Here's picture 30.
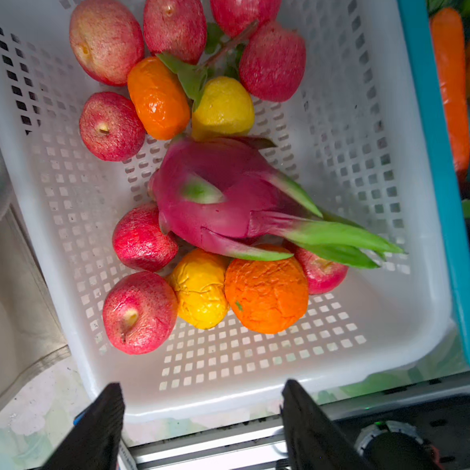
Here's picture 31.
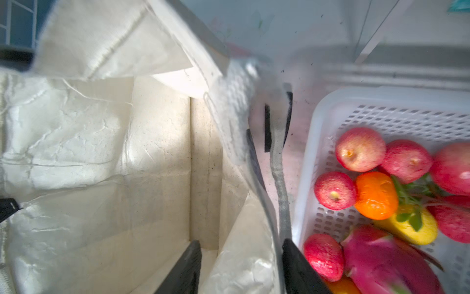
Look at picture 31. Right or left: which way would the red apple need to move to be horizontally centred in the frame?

Left

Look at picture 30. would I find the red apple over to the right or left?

Left

